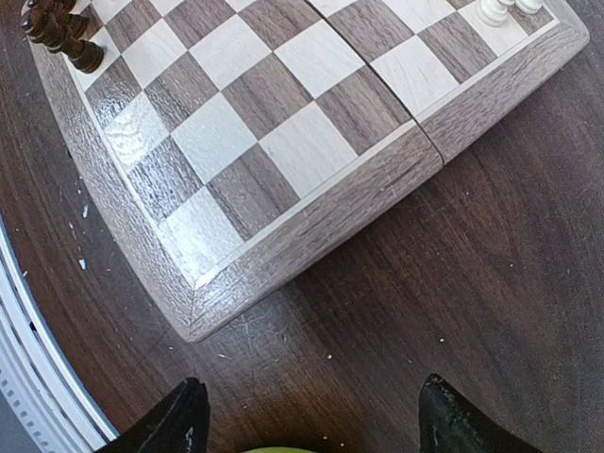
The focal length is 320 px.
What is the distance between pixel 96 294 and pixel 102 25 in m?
0.163

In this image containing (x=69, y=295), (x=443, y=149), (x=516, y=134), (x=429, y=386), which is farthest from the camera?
(x=69, y=295)

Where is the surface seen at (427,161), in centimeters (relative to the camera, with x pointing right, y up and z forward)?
(5.0, 2.6, 12.5)

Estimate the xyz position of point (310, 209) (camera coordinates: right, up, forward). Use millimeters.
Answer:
(1, 6, 130)

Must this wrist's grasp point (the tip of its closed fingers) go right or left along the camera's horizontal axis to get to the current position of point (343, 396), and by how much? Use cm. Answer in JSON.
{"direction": "right", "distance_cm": 1.8}

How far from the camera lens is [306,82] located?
12.8 centimetres

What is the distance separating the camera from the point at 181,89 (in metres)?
0.132

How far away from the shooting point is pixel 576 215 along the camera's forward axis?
0.471 ft

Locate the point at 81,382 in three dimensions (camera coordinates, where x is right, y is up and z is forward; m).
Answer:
(-0.162, -0.114, 0.172)

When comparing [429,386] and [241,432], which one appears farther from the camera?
[241,432]

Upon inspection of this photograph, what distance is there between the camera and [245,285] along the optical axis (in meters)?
0.133

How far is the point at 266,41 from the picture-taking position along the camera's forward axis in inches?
5.05

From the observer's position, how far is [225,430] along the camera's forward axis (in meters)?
0.164

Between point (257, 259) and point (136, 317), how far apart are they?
0.095m

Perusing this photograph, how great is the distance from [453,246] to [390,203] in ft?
0.167

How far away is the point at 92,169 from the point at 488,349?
0.234 m

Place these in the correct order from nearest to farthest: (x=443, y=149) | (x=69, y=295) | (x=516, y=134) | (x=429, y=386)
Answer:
1. (x=429, y=386)
2. (x=443, y=149)
3. (x=516, y=134)
4. (x=69, y=295)

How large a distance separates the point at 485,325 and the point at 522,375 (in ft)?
0.162

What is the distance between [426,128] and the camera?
0.125 metres

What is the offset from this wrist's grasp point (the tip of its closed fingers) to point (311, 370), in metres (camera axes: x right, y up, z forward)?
(0.001, -0.023, 0.066)

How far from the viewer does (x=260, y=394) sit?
161 mm

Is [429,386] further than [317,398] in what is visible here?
No

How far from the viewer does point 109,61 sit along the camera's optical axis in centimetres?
13.5

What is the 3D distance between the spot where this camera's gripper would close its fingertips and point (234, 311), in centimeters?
5.6

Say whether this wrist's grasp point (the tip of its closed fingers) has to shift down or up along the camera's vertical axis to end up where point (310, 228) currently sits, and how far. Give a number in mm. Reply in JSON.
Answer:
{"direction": "up", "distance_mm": 53}

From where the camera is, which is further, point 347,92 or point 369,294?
point 369,294

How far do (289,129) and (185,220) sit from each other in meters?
0.060
